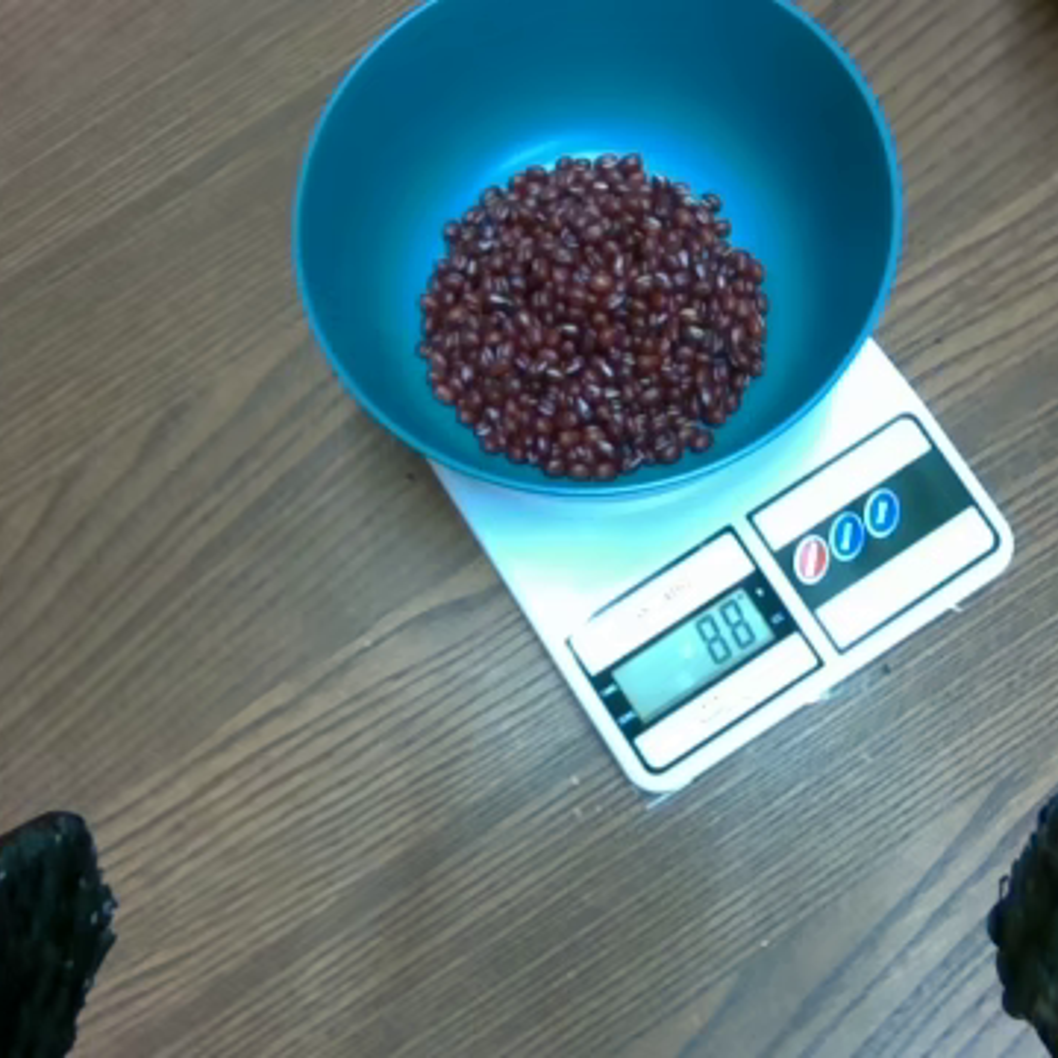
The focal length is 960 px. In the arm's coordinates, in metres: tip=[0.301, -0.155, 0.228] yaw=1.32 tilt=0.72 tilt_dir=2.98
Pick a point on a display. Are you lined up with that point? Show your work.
Display: pixel (721, 633)
Spot straight below the gripper: (617, 814)
Error right in the image ≈ 0.035 m
Error up in the image ≈ 0.058 m
Image right, in the arm's axes = (cos(yaw), sin(yaw)) = (cos(1.32), sin(1.32)) = (0.248, 0.969)
Image up, in the arm's axes = (-sin(yaw), cos(yaw)) = (-0.969, 0.248)
Move = error right × image right + error up × image up = 0.035 × (0.248, 0.969) + 0.058 × (-0.969, 0.248) = (-0.048, 0.048) m
Target = tip + move = (0.301, -0.155) + (-0.048, 0.048) = (0.253, -0.107) m
Distance to move = √((-0.048)² + 0.048²) = 0.068 m
Lined up (within 0.02 m)? 0.068 ≥ 0.02, so no
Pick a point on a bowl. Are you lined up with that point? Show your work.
Bowl: pixel (498, 86)
Spot straight below the gripper: (617, 814)
Error right in the image ≈ -0.037 m
Error up in the image ≈ 0.229 m
Image right, in the arm's axes = (cos(yaw), sin(yaw)) = (cos(1.32), sin(1.32)) = (0.248, 0.969)
Image up, in the arm's axes = (-sin(yaw), cos(yaw)) = (-0.969, 0.248)
Move = error right × image right + error up × image up = -0.037 × (0.248, 0.969) + 0.229 × (-0.969, 0.248) = (-0.231, 0.021) m
Target = tip + move = (0.301, -0.155) + (-0.231, 0.021) = (0.070, -0.134) m
Distance to move = √((-0.231)² + 0.021²) = 0.232 m
Lined up (within 0.02 m)? 0.232 ≥ 0.02, so no
